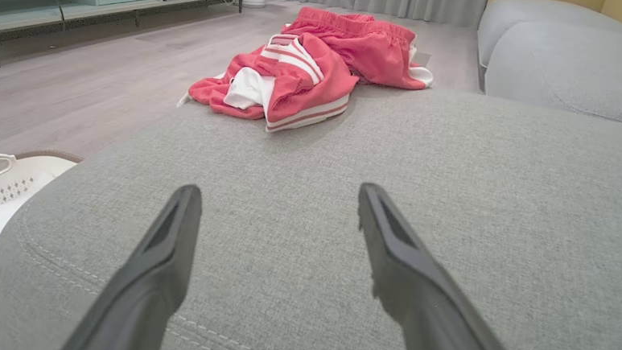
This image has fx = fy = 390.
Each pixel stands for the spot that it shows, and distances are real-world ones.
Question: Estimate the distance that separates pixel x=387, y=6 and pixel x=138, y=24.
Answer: 235.0 cm

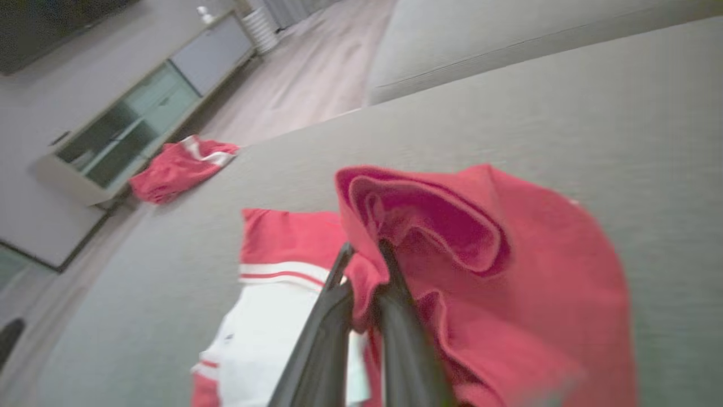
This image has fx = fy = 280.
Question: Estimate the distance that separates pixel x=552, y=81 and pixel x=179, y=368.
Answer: 44.8 cm

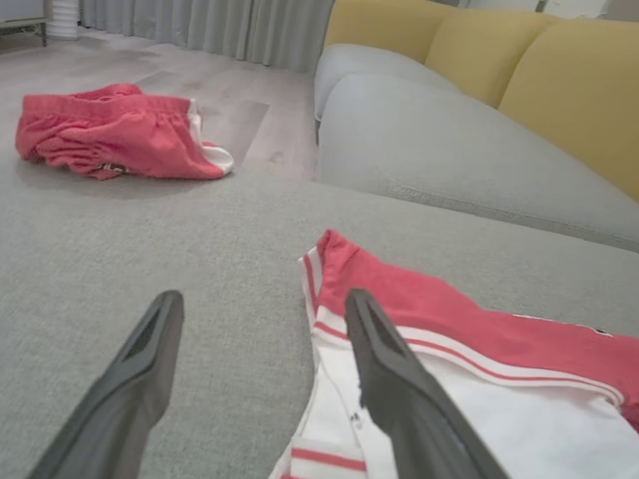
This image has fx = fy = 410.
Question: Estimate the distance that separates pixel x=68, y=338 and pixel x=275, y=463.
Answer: 12.1 cm

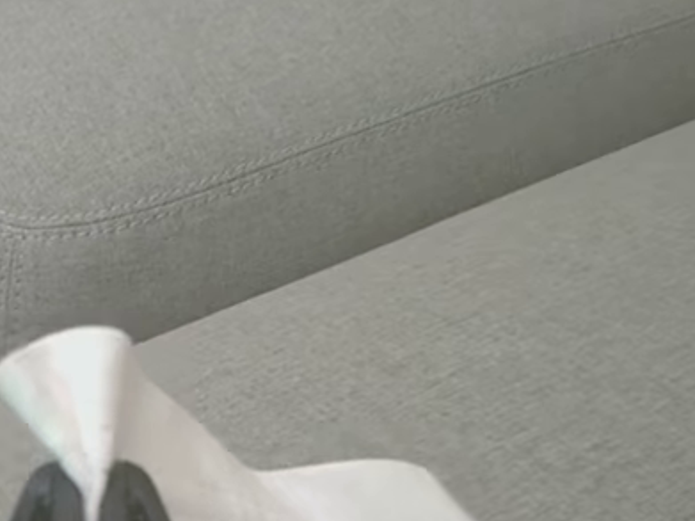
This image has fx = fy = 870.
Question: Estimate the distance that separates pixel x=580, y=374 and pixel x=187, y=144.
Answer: 21.2 cm

